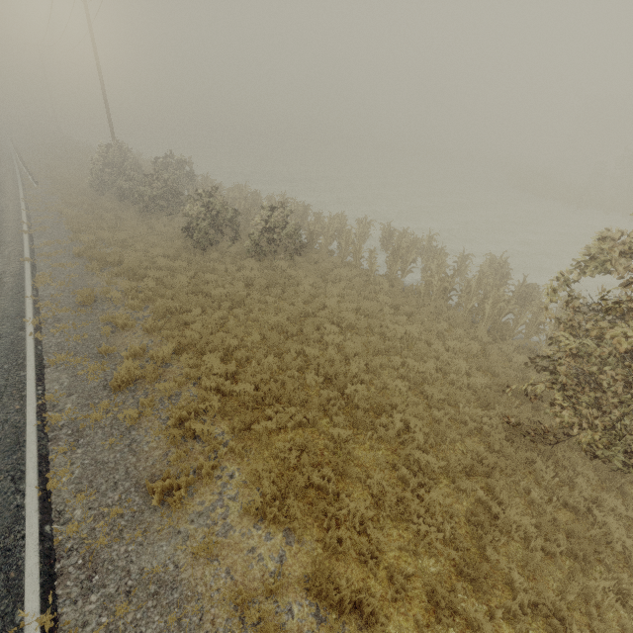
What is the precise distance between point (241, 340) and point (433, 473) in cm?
672

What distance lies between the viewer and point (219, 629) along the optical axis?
15.1 feet

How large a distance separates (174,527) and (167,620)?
1.28 metres

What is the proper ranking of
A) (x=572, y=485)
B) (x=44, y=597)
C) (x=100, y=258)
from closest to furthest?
(x=44, y=597) < (x=572, y=485) < (x=100, y=258)

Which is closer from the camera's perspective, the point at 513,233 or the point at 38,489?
the point at 38,489

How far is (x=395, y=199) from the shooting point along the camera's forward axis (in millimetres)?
31609

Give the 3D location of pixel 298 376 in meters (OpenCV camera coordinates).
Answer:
(-0.52, 1.71, 9.07)

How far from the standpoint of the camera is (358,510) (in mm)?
6273

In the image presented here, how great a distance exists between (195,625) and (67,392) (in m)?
6.29

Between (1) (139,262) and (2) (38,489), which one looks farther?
(1) (139,262)

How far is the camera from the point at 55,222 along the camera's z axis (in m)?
18.5

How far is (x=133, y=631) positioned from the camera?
4543 millimetres

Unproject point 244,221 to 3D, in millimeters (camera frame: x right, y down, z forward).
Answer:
(-4429, -5895, 19547)

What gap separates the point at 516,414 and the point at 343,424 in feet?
14.4

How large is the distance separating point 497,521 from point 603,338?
4.00m

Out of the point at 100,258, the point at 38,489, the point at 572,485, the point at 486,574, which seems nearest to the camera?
the point at 486,574

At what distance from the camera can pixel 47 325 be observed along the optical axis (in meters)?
10.3

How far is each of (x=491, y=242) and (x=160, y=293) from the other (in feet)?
69.2

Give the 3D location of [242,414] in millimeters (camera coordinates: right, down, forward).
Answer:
(-1765, 2358, 7582)

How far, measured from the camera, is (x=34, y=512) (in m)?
5.60

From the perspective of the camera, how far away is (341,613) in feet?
15.9

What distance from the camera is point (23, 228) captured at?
17.0 m

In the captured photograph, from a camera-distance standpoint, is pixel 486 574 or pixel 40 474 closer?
pixel 486 574
